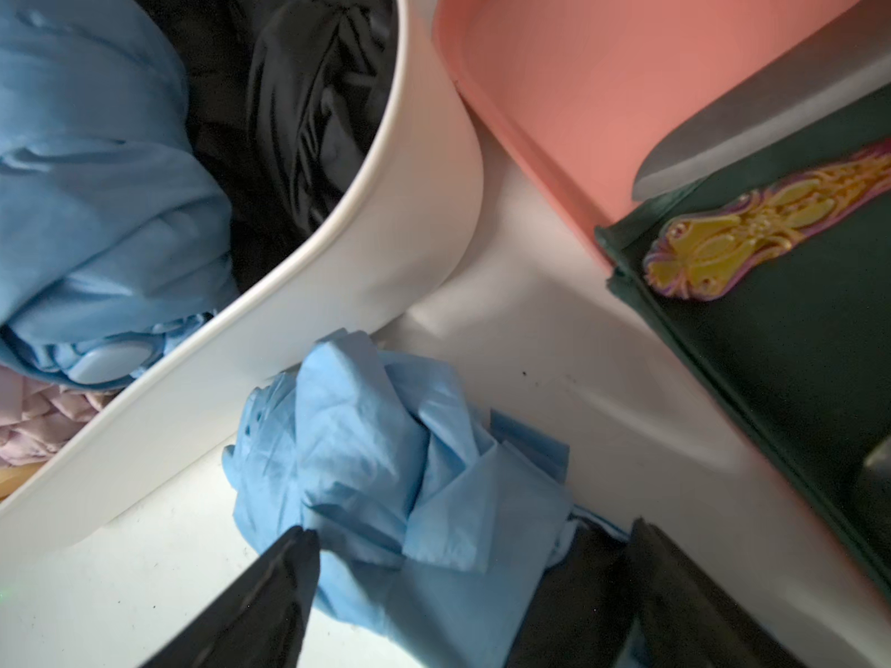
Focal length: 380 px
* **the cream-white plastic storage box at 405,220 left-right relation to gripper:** Left.
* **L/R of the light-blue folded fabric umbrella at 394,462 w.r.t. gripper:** Left.
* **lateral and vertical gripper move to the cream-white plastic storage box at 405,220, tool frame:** Left by 1.8 cm, then up by 6.7 cm.
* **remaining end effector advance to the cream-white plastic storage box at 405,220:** 4.2 cm.
